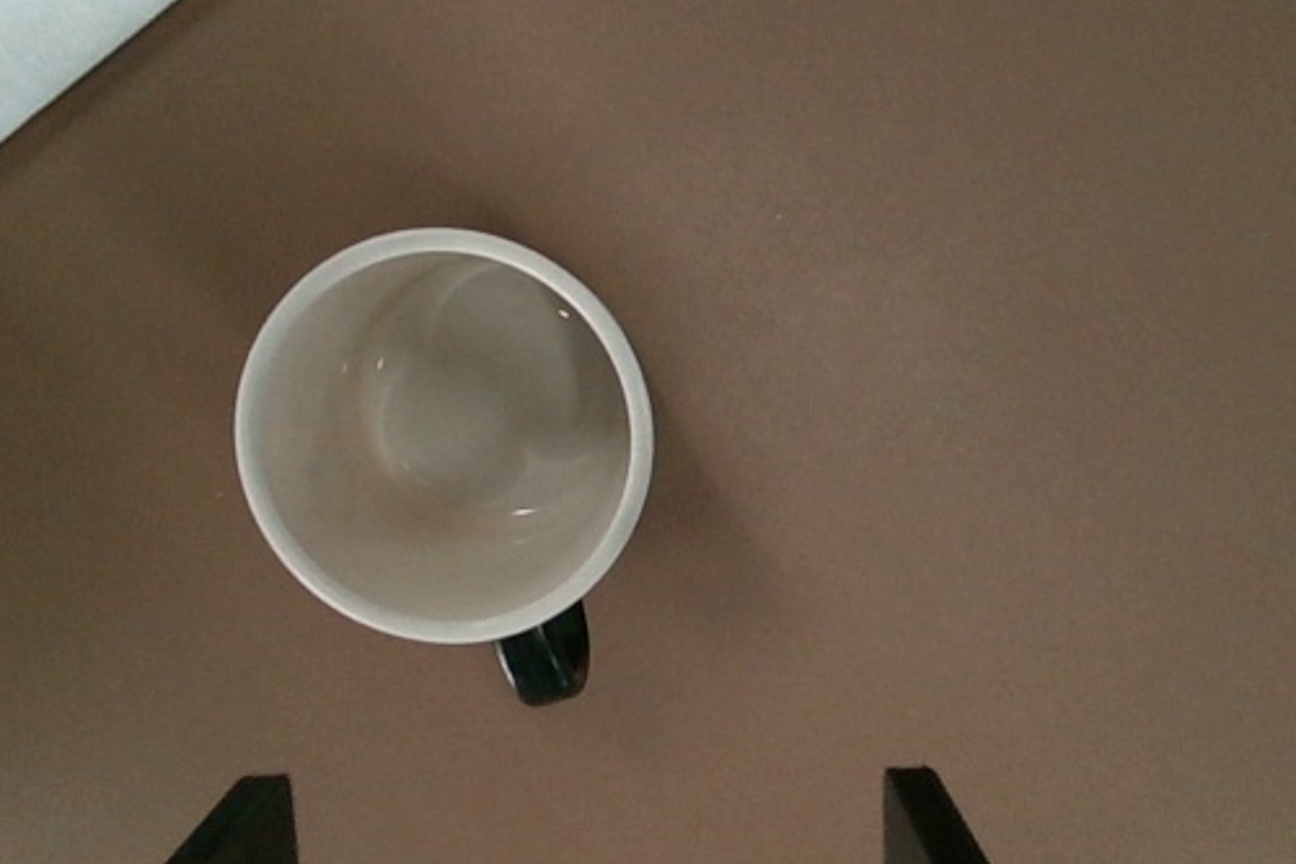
Looking at the picture, what's the actual width of the mug, in millimeters? Around 100 millimeters across.
